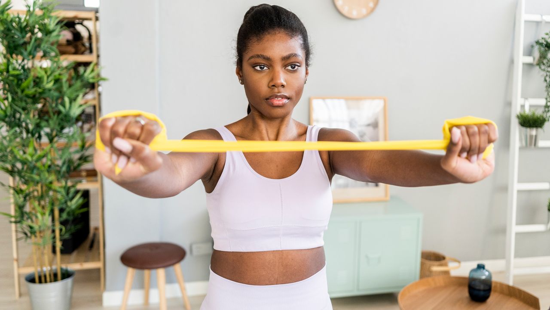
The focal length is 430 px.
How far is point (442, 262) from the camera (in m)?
3.13
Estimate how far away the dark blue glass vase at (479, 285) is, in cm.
215.6
